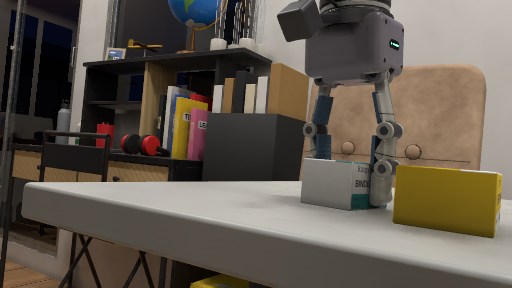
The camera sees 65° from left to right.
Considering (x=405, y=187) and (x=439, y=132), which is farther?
(x=439, y=132)

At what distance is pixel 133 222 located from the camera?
0.27m

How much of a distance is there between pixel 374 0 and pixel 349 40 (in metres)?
0.04

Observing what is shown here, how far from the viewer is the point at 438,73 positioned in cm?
90.9

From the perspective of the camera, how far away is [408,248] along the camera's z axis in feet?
0.62

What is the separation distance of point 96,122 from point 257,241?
209.4 centimetres

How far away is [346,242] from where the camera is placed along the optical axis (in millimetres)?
192

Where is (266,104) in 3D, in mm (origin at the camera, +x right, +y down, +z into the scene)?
(36, -135, 1385)

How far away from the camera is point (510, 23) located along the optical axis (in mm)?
1254

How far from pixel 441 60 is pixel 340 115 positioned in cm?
57.2

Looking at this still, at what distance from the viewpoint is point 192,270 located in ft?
4.85

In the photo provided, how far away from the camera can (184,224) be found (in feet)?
0.79

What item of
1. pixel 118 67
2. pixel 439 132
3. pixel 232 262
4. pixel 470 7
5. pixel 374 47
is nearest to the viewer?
pixel 232 262

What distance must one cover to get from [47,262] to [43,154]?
3.709 ft

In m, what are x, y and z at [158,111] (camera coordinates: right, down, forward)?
(-0.431, -0.144, 1.793)

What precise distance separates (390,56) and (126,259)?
204.0cm

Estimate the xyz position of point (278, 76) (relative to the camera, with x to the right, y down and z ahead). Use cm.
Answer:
(7.6, -22.7, 136.0)

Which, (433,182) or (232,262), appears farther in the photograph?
(433,182)

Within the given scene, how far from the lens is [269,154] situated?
134.2 centimetres

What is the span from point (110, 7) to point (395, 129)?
2.36 m

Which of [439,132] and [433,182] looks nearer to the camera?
[433,182]

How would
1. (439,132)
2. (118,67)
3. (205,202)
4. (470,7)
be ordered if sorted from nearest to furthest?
(205,202)
(439,132)
(470,7)
(118,67)

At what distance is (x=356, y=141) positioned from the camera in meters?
0.97
